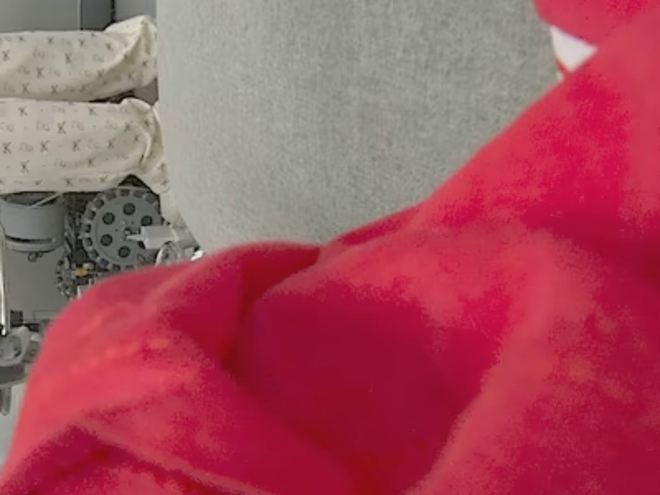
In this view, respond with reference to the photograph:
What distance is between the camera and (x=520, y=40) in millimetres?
175

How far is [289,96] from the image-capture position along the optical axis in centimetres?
29.2

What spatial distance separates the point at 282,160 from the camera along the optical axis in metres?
0.30

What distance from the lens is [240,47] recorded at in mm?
334

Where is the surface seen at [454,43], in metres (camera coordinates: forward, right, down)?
(0.197, 0.028, -0.047)

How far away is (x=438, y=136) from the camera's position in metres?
0.20

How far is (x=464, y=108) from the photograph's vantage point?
0.20m

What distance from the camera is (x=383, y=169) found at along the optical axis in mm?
232

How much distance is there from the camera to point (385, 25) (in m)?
0.22

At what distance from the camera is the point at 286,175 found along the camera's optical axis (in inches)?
11.66
